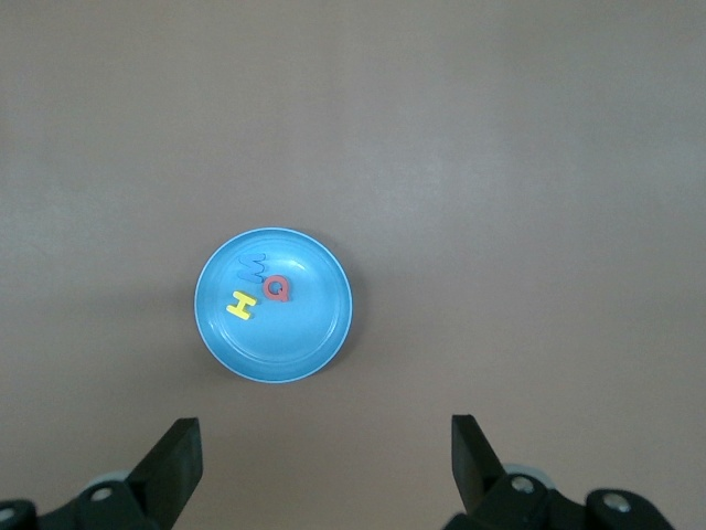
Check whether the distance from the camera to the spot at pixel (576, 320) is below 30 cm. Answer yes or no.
no
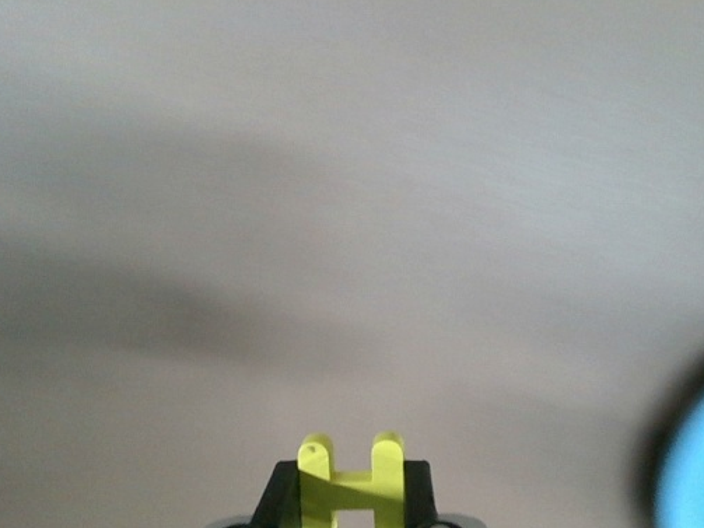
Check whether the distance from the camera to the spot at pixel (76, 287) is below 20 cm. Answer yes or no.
no
